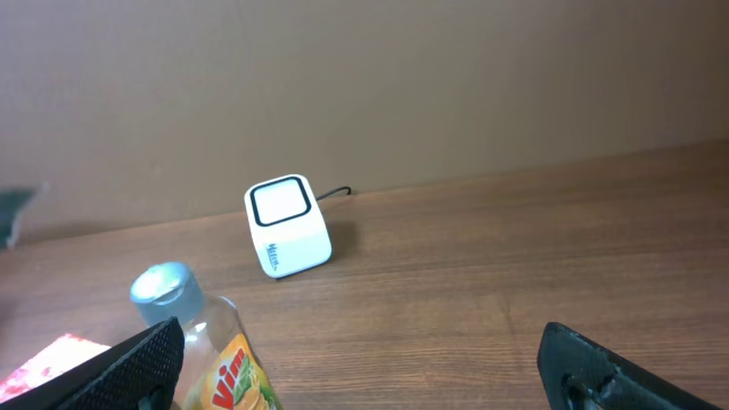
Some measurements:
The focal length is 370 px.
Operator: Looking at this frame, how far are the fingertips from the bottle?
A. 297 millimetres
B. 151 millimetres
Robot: B
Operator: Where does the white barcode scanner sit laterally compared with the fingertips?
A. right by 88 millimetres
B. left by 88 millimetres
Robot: B
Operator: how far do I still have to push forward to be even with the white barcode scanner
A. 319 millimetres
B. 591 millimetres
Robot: A
